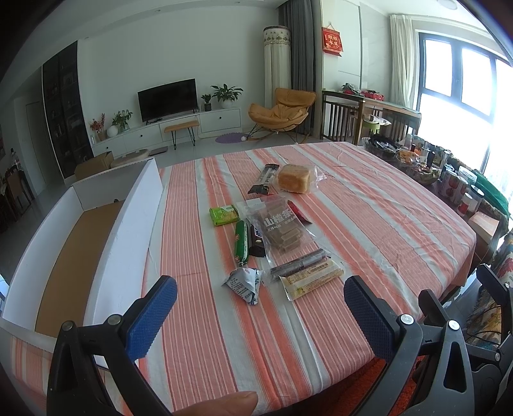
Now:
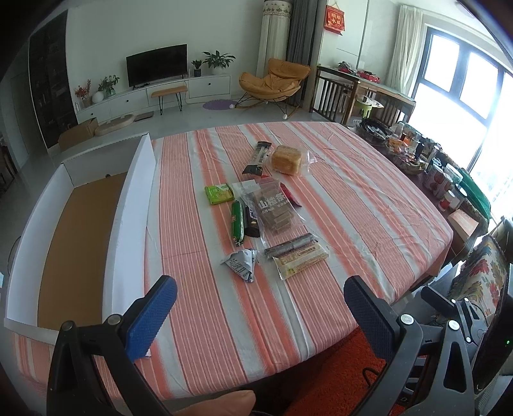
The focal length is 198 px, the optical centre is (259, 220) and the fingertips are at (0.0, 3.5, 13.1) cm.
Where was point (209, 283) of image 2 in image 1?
[208, 305]
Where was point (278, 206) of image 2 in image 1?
[285, 223]
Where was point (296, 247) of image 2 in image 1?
[306, 265]
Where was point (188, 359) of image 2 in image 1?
[179, 386]
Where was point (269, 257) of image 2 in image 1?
[275, 277]
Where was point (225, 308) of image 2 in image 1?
[224, 333]
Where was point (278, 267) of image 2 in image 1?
[285, 287]
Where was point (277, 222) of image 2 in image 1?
[285, 240]
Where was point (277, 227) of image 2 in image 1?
[285, 245]
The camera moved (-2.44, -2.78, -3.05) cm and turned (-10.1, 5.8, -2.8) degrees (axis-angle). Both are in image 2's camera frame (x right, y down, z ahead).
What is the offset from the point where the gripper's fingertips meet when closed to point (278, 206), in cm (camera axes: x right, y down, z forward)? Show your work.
Match in image 1: (285, 223)
Lens distortion: small
With the camera's turn undone = (285, 223) rotated by (10.1, -5.8, 2.8) degrees = (266, 189)
Parallax in y = 189 − 206 = -17 px
Pixels from centre = 189 − 220 = -31 px
Depth = (focal length × move down − pixels from centre × move ahead) ÷ parallax = (198 × (-2.78) − (-31) × (-3.05)) ÷ (-17) = (-550.44 − 94.55) ÷ (-17) = -644.99 ÷ (-17) = 37.9 cm
Right of the camera = (x − centre x) × depth ÷ focal length = (278 − 259) × 37.9 ÷ 198 = 3.6 cm
Down from the camera = (y − centre y) × depth ÷ focal length = (206 − 220) × 37.9 ÷ 198 = -2.7 cm
Offset = (right, down, depth) − fingertips = (3.6, -2.7, 37.9) − (0.0, 3.5, 13.1) = (3.6, -6.2, 24.8) cm
Between the fingers? no
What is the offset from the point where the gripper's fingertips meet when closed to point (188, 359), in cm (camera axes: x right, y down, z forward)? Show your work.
Match in image 1: (179, 386)
Lens distortion: too large to triangulate
Depth ≈ 21.0 cm
Right of the camera ≈ -9.7 cm
Down from the camera ≈ 19.2 cm
Offset = (right, down, depth) − fingertips = (-9.7, 19.2, 21.0) − (0.0, 3.5, 13.1) = (-9.7, 15.7, 7.9) cm
Between the fingers? no
